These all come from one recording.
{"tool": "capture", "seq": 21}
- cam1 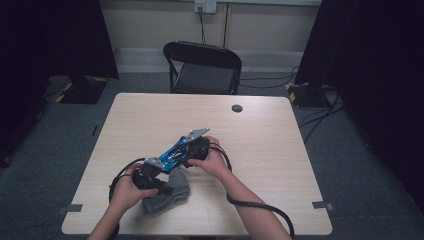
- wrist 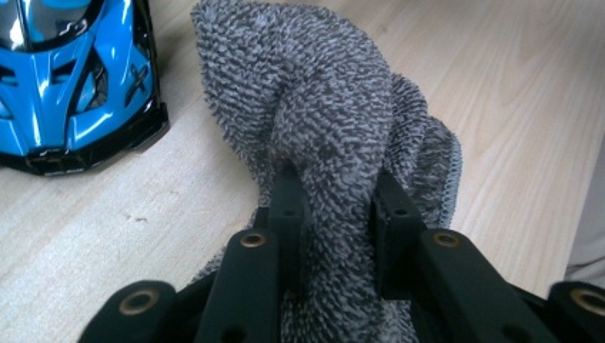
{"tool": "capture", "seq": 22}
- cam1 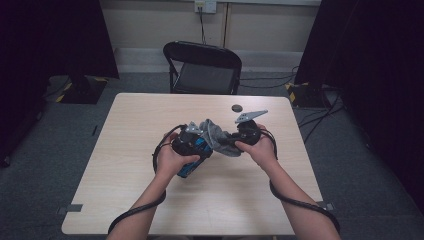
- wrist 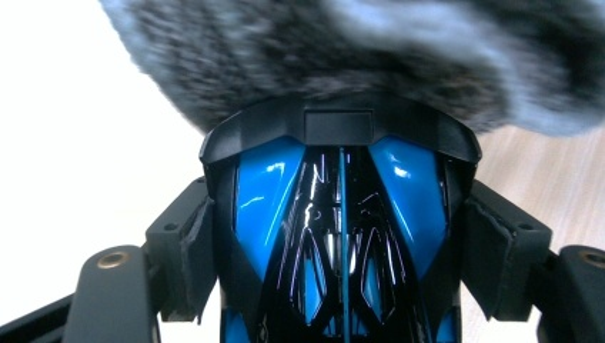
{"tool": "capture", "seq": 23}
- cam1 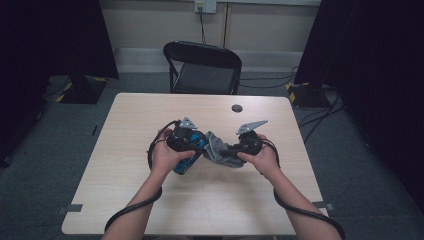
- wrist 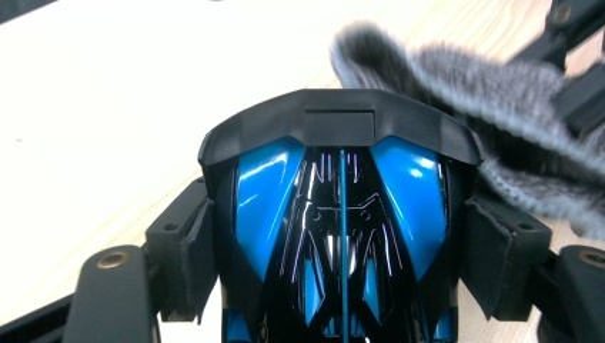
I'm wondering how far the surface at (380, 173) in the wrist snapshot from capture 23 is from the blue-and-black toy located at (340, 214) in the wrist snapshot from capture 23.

14 mm.

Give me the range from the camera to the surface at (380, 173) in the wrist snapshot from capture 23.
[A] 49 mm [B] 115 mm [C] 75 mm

[C]

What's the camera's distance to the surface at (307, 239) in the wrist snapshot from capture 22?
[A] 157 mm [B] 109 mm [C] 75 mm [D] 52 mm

[C]

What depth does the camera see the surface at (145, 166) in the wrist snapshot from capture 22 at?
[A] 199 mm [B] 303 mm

[A]

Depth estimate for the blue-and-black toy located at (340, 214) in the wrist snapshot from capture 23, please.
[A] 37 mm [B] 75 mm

[B]

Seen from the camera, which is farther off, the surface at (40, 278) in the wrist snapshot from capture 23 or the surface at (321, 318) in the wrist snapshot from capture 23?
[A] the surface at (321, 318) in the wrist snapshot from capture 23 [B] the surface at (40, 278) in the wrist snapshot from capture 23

[B]

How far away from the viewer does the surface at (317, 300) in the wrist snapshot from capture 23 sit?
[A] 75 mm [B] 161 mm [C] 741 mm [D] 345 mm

[A]

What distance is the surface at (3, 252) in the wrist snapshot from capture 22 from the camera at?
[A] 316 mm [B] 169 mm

[B]

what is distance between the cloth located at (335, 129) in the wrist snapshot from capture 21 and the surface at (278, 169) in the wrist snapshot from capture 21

22 mm.

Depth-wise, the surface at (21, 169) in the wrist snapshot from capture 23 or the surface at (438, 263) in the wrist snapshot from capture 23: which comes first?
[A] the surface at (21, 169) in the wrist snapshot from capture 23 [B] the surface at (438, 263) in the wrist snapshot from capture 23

[B]

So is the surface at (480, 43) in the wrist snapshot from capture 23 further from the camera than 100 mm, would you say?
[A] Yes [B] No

[A]

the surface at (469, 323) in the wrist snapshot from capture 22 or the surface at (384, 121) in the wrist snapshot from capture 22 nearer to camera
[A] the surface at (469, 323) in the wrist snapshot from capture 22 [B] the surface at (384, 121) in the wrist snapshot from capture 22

[B]

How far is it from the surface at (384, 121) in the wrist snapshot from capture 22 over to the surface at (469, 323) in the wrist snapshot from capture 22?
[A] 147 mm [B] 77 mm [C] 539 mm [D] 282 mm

[A]

